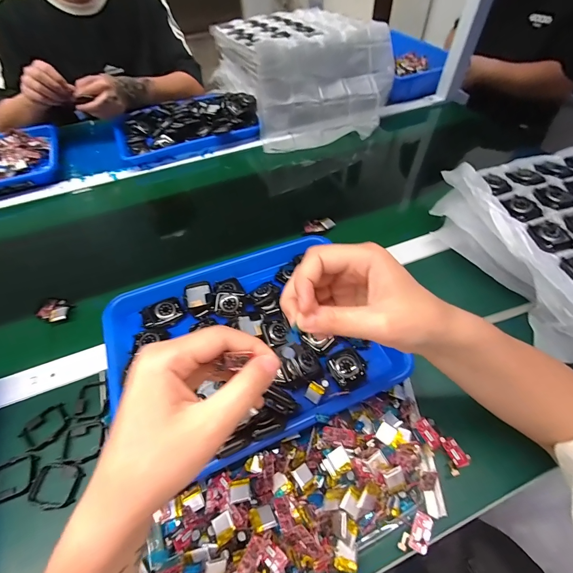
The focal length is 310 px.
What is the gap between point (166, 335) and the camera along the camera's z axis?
0.391 meters

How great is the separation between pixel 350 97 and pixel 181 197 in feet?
2.213

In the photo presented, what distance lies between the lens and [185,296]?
41.2 cm

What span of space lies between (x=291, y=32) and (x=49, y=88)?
0.534 metres

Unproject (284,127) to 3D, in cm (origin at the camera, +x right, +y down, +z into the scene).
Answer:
(-0.4, -38.3, 73.9)

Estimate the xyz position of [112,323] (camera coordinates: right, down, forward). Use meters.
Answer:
(-0.217, 0.046, 0.384)

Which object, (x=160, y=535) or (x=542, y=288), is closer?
(x=160, y=535)

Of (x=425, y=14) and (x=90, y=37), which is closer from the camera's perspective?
(x=90, y=37)

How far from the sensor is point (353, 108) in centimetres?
70.1

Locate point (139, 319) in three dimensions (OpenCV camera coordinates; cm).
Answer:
(-19.5, 4.4, 40.8)

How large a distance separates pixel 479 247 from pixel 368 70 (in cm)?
50.6

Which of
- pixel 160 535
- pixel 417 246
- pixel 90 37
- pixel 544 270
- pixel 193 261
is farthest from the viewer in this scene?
pixel 193 261

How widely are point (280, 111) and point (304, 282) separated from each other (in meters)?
0.651

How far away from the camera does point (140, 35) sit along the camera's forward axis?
32.58 inches

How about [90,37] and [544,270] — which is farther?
[90,37]

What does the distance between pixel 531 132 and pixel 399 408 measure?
0.944 m

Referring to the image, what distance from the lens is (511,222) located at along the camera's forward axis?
1.270 ft

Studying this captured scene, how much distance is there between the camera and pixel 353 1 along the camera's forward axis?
52.09 inches

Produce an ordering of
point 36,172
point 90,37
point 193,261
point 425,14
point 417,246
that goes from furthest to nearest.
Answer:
1. point 425,14
2. point 193,261
3. point 90,37
4. point 36,172
5. point 417,246

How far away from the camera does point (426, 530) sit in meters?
0.276

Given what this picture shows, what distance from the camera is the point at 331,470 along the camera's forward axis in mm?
292

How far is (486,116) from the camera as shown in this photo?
886 mm

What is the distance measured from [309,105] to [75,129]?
0.565m
